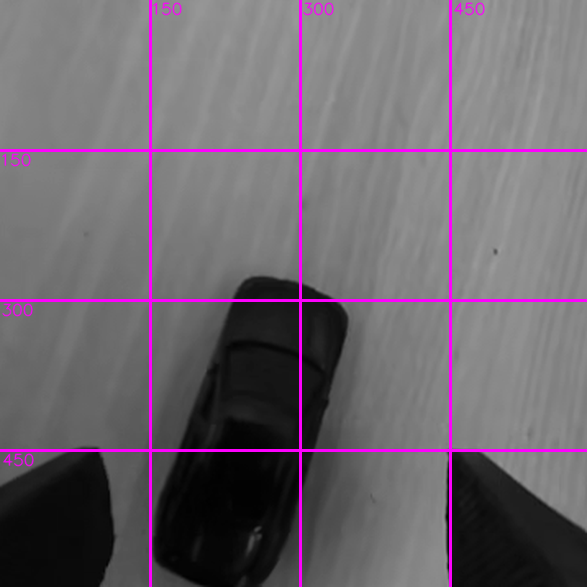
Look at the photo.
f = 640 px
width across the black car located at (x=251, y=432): 2.7cm
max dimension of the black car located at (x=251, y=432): 6.6cm
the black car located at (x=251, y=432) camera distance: 13.0cm
